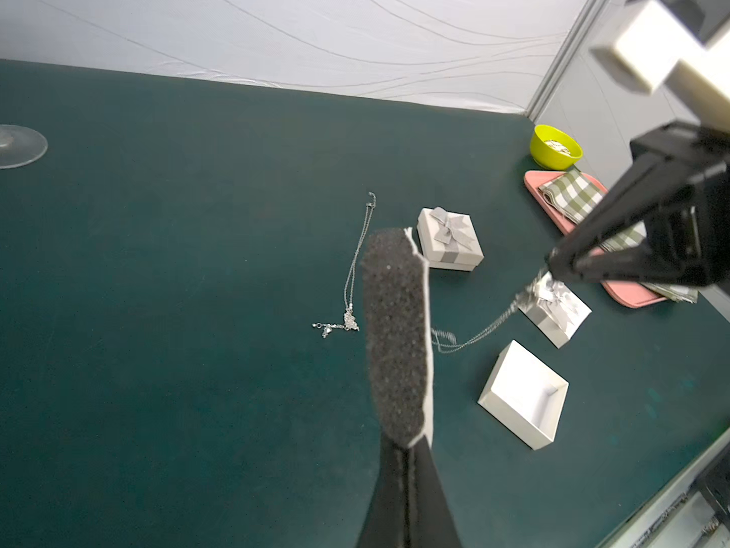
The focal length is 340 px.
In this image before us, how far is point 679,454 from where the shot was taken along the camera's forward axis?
353 millimetres

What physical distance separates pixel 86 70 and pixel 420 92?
557 millimetres

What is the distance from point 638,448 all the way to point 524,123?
70.3cm

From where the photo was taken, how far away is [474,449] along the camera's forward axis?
31.4 cm

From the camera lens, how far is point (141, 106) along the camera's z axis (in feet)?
1.626

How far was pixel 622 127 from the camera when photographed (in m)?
0.689

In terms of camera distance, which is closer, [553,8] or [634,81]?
[634,81]

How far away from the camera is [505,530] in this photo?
28.0cm

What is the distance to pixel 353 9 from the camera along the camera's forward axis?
1.836 ft

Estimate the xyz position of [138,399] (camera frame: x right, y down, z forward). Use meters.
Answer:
(-0.173, 0.091, 0.289)

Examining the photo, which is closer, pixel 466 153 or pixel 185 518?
pixel 185 518

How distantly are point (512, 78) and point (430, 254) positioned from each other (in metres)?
0.620

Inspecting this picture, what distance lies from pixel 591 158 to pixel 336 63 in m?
0.624

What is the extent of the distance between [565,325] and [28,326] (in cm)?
52.4

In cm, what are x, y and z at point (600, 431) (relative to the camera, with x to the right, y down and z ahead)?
(26.4, 16.4, 35.1)

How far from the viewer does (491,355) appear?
382 mm

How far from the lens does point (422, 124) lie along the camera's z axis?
0.671m

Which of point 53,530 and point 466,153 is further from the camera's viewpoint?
point 466,153

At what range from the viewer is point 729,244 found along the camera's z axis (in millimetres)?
145

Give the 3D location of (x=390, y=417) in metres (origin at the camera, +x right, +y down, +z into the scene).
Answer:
(0.006, 0.031, 0.078)

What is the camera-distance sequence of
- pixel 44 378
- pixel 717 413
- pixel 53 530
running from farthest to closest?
pixel 717 413
pixel 44 378
pixel 53 530

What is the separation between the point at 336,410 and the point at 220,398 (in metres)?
0.096

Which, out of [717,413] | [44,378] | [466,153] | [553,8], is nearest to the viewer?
[44,378]
